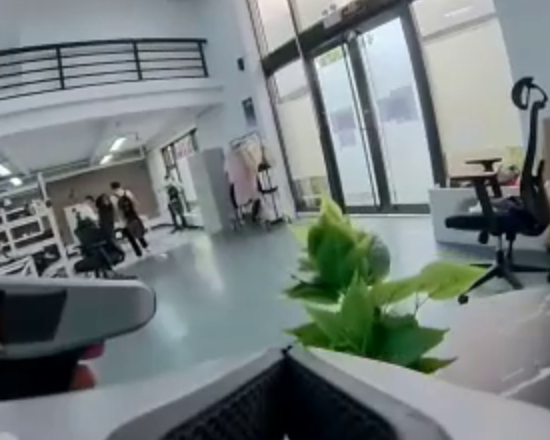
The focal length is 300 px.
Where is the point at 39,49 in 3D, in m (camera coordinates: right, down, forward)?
(-3.308, -2.309, 3.252)

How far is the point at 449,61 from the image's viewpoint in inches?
102.90

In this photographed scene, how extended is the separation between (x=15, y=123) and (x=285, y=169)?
4.002 metres

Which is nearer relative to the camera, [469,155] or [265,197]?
[469,155]

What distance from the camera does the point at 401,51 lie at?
2949mm

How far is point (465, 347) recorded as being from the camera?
41.6 centimetres

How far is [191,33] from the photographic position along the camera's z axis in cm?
468.1

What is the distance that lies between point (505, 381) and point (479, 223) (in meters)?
1.408

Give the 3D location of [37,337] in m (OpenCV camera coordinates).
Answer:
(-0.099, 0.049, 0.105)

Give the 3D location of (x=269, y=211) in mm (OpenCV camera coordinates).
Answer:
(-95, -140, 4717)

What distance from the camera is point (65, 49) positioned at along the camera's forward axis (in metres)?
3.495

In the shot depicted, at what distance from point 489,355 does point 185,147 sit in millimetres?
5660

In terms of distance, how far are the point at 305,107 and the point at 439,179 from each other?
7.148ft

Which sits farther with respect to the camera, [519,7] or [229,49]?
[229,49]

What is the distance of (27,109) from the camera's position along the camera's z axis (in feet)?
10.785

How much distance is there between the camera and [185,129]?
5.470 metres

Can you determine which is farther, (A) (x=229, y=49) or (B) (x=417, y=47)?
(A) (x=229, y=49)

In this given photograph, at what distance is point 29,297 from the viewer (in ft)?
0.339

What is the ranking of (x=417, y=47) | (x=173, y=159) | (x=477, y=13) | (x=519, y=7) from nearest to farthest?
(x=519, y=7), (x=477, y=13), (x=417, y=47), (x=173, y=159)

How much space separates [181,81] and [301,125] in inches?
83.12

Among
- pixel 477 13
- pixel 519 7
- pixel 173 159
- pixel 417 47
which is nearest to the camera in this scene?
pixel 519 7

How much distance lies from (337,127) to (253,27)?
2175 mm

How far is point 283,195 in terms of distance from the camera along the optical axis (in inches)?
186.37
